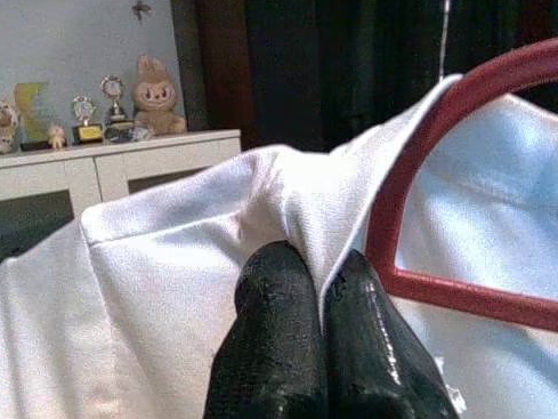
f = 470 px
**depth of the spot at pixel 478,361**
0.119 m, roughly.

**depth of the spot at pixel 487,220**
0.125 m, roughly.

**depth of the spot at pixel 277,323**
0.066 m, roughly.

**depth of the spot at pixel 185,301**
0.119 m, roughly.

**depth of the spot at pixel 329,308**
0.072 m, roughly.

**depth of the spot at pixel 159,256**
0.125 m, roughly.

